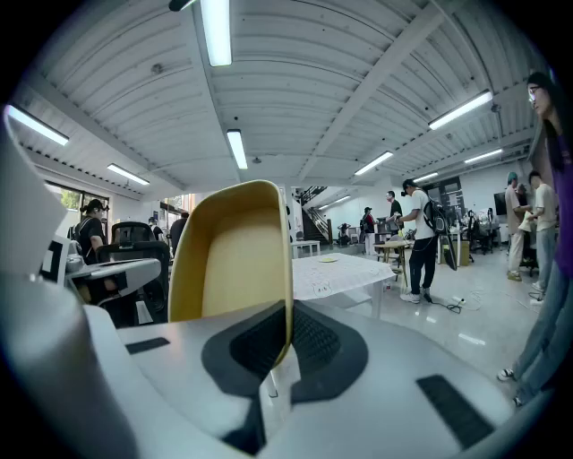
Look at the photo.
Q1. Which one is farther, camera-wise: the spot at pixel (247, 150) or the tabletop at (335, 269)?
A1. The spot at pixel (247, 150)

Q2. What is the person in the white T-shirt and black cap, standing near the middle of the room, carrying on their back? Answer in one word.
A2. Backpack

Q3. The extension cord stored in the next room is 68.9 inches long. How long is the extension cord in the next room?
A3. The extension cord in the next room is 68.9 inches long.

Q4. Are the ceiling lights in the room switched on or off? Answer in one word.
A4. On

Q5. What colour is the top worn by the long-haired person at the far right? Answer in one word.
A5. Purple

